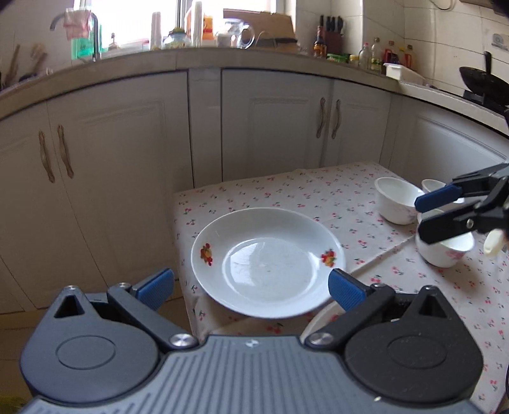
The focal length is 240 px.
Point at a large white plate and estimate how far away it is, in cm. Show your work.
Position in the image: (262, 262)
Edges: (191, 263), (345, 263)
Apparent span = 345 − 191 = 154 px
Real span ≈ 17.8 cm
Distance from the camera = focal length × real span ÷ apparent span = 240 × 17.8 ÷ 154 = 27.7 cm
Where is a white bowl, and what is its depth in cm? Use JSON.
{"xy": [446, 253], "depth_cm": 24.8}
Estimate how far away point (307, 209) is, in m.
0.414
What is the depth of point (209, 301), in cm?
25.1
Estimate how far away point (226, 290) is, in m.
0.258
